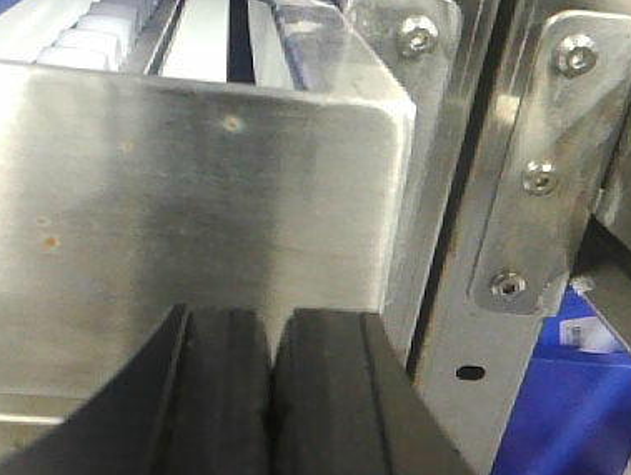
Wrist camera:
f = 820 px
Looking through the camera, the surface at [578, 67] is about 278 mm away.
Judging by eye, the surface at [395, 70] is 284 mm from the camera.
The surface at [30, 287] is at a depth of 158 mm.
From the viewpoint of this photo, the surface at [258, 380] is 94 mm away.
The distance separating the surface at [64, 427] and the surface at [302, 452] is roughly 23 mm.
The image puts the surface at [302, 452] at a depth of 80 mm.
